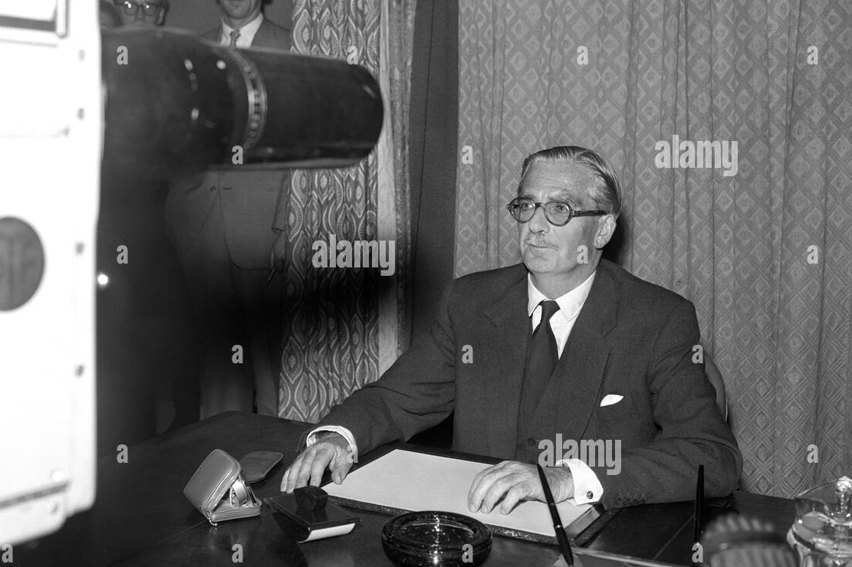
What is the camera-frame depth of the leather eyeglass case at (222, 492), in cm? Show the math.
Edges: (203, 461), (258, 516)
Physical span across the view ≈ 13.0 cm
Span in the image = √((258 - 203)² + (516 - 461)²) = 78 px
Focal length ≈ 1020 px
Depth = focal length × physical span / span in the image = 1020 × 13.0 / 78 = 170.0 cm
